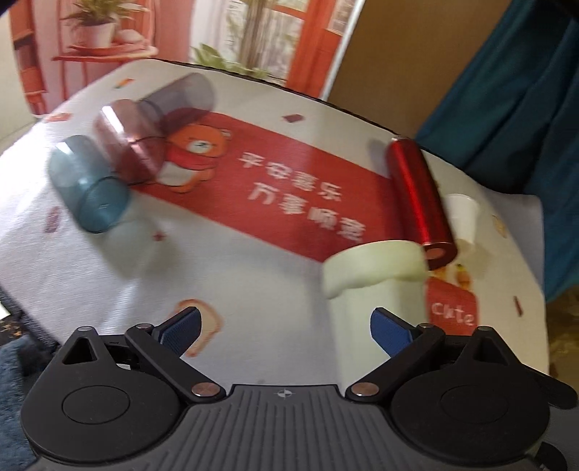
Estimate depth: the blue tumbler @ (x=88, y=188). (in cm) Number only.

17.2

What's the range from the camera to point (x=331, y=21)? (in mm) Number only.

448

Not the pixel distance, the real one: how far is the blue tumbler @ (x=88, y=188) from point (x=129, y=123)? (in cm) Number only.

9.1

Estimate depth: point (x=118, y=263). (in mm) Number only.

206

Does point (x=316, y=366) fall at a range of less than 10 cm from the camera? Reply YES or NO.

NO

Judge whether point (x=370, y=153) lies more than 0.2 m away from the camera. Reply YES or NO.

YES

